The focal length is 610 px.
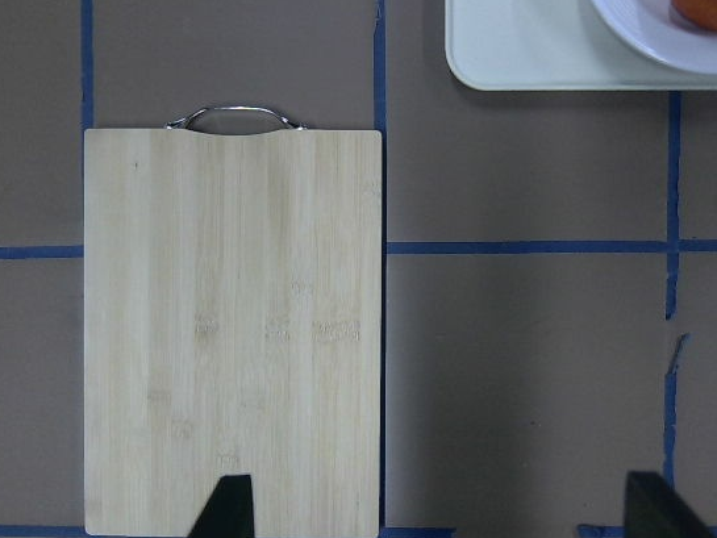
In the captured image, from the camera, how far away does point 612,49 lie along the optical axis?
482mm

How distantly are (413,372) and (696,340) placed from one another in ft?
0.764

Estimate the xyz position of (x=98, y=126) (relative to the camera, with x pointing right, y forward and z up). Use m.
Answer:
(-0.212, 0.508, 0.116)

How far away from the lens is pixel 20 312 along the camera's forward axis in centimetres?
51.7

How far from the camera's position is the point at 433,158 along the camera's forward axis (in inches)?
19.49

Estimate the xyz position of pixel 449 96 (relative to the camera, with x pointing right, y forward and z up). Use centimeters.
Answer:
(7.4, 49.3, 14.0)

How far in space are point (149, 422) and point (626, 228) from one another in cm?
41.9

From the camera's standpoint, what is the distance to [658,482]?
0.440 feet

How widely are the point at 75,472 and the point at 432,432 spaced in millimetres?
299

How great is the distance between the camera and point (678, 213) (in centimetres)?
48.6

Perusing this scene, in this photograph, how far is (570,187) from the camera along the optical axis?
1.608 feet

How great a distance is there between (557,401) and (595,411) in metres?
0.032

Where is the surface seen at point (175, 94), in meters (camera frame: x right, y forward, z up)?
(-0.149, 0.504, 0.142)

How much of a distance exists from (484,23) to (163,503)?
18.38 inches

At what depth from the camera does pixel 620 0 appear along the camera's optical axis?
0.465 meters

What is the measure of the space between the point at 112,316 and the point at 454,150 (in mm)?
308

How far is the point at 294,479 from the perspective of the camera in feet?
1.637

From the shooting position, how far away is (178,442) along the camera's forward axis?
50.2 centimetres
